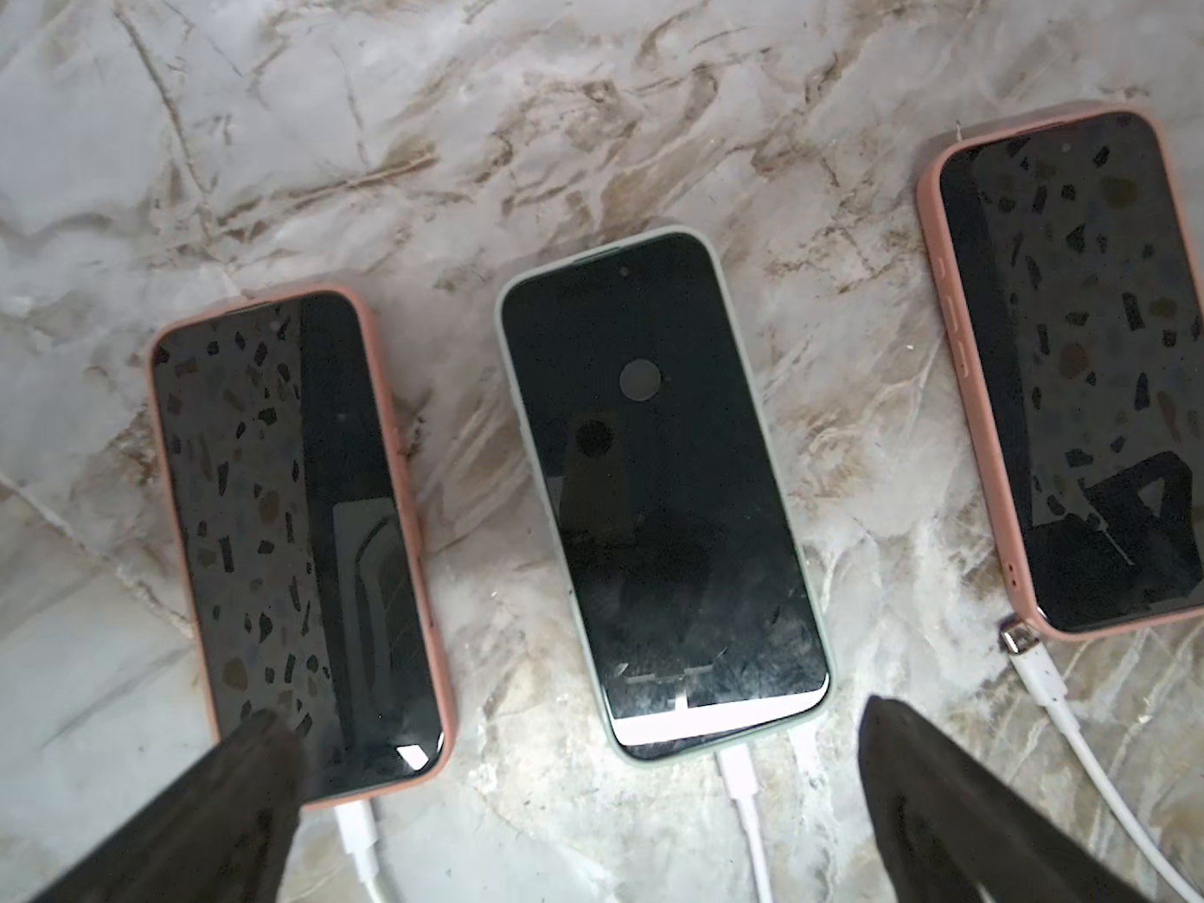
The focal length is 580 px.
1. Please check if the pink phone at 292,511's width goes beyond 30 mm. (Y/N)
Y
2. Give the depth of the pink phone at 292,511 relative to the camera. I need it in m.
0.181 m
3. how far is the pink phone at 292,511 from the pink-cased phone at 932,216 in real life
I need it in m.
0.220 m
